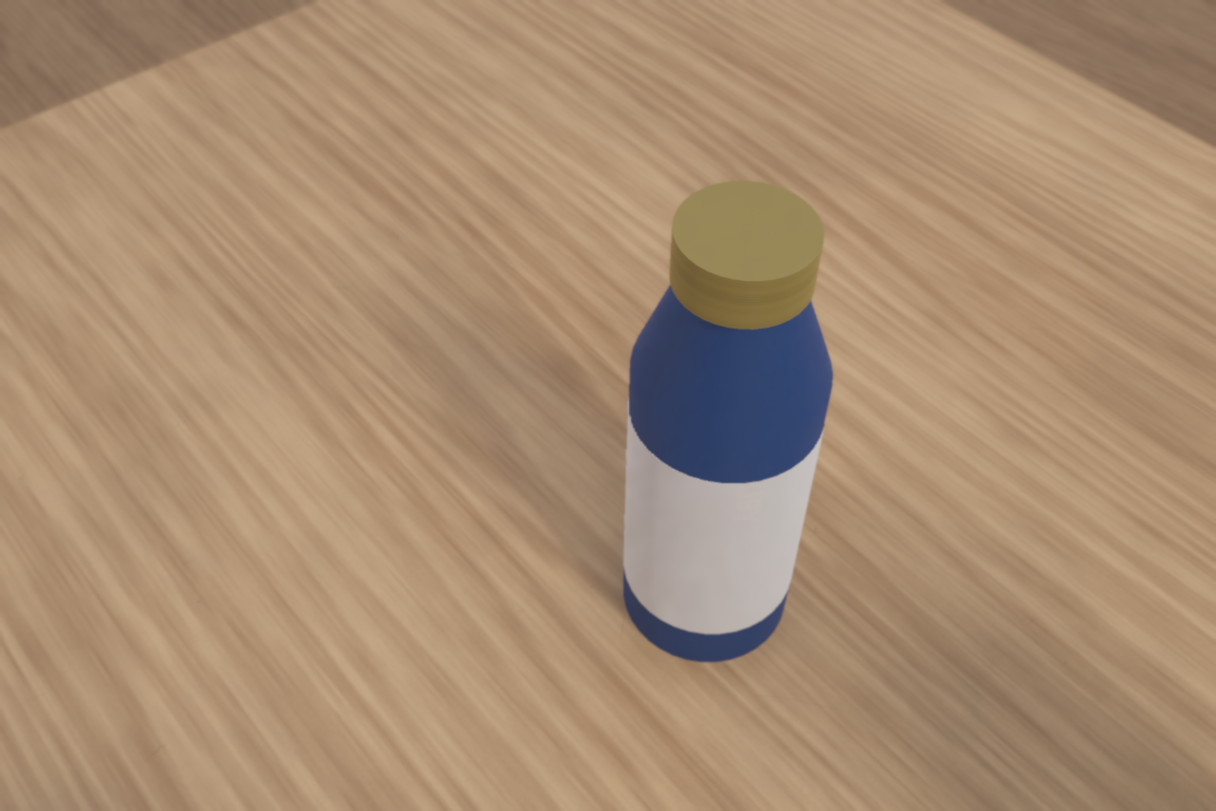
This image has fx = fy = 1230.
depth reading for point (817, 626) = 0.34 m
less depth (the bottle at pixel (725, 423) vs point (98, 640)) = the bottle at pixel (725, 423)
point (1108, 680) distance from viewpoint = 0.33 m
